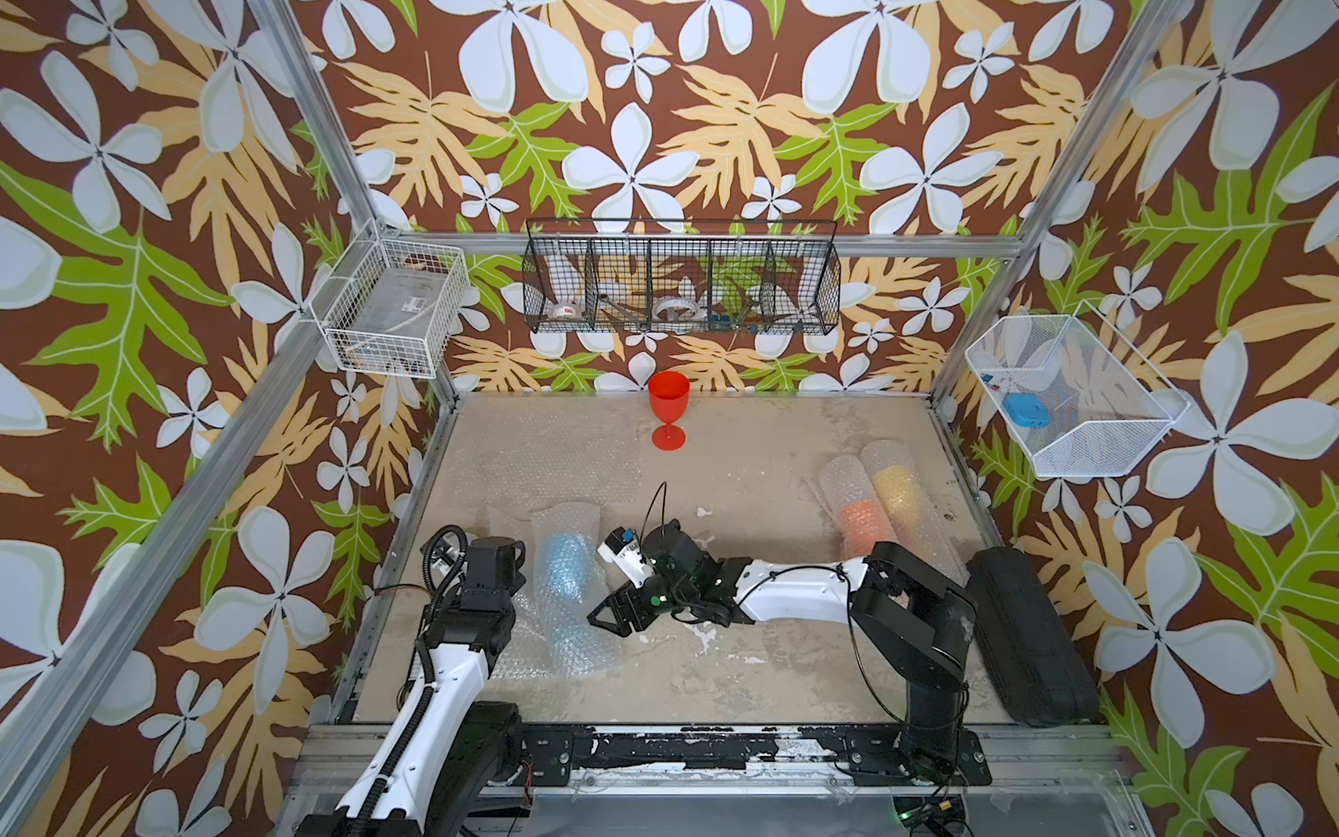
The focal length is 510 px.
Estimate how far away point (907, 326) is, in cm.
112.4
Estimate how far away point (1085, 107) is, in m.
0.794
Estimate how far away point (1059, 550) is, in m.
0.875
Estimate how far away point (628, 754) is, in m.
0.764
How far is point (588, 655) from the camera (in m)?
0.786
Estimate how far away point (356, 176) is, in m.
0.853
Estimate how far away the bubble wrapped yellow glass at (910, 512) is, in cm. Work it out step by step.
Edge pixels: (886, 524), (934, 501)
True span ≈ 9.5 cm
Span in the image = √((934 - 886)² + (524 - 501)²) = 53 px
Depth = focal length · true span / span in the image = 510 · 9.5 / 53 = 91.4 cm
